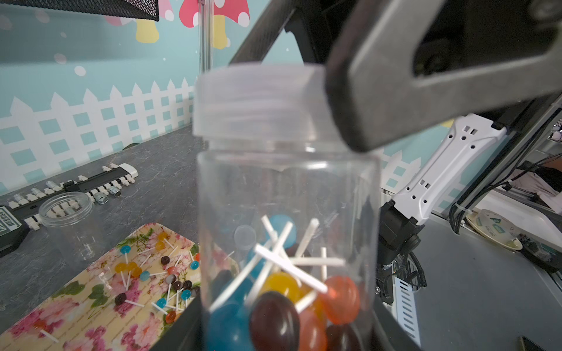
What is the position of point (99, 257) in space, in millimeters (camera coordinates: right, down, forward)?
(-320, 143, 341)

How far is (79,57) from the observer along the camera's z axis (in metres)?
0.458

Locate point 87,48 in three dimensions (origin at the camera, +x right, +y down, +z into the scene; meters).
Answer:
(-0.468, -0.270, 0.466)

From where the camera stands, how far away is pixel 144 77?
607mm

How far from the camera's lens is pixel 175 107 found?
2.463 ft

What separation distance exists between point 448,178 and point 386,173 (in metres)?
0.359

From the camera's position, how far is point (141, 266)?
339mm

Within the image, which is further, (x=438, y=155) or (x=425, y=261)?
(x=425, y=261)

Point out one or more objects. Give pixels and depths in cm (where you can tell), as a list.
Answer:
- jarred candies (274, 319)
- jar (288, 197): 5.7 cm
- lid (255, 103)

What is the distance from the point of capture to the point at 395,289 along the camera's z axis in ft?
1.359

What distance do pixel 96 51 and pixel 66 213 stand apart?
416 mm

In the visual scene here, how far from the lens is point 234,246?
0.199ft

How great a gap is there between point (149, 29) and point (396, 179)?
0.903 m

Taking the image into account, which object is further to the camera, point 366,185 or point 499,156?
point 499,156

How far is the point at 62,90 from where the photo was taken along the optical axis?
0.451m

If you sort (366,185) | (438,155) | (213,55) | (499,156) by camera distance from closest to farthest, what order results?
(366,185) < (438,155) < (499,156) < (213,55)

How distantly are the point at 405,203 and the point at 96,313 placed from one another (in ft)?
1.742

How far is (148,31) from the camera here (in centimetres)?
57.3
